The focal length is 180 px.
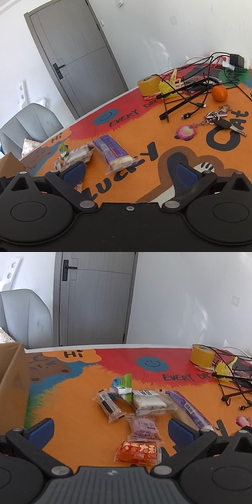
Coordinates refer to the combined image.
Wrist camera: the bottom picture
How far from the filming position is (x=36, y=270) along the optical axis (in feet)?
4.37

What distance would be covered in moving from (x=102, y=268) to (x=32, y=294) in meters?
1.12

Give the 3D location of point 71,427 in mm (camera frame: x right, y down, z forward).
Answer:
(-84, 77, 256)

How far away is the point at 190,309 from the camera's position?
3.457 ft

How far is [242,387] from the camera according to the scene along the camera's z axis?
456 millimetres

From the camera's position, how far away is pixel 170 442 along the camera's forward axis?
10.20 inches

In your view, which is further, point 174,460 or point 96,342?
point 96,342

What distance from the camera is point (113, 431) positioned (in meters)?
0.26

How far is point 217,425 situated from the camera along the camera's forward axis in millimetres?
305

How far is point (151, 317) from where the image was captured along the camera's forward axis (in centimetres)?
153.4

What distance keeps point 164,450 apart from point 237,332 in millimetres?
804

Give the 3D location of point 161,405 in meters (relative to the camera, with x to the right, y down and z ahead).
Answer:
(0.058, 0.045, 0.277)

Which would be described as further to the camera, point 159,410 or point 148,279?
point 148,279

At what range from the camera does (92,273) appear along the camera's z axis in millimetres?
1573

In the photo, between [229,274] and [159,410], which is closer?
[159,410]

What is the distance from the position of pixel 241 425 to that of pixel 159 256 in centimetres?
150.3

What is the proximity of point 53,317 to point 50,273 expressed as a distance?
19.17 inches
